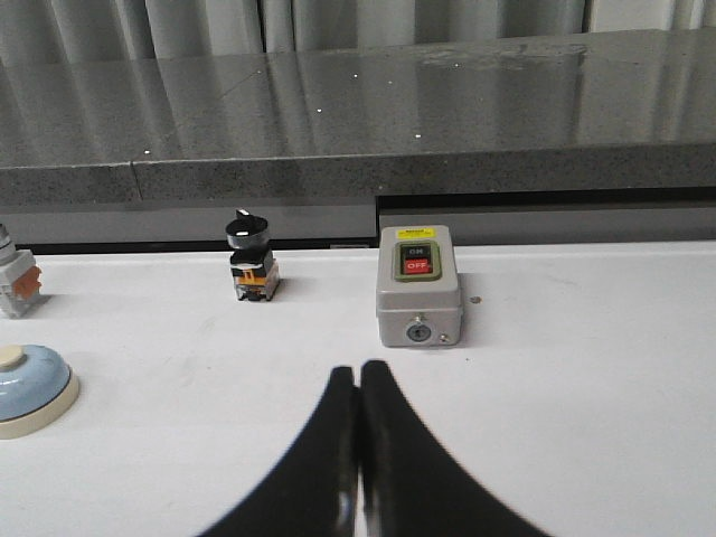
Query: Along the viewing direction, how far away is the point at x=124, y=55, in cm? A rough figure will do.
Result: Approx. 117 cm.
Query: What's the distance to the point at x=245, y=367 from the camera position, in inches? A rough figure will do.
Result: Approx. 15 in.
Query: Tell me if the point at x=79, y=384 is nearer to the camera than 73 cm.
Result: Yep.
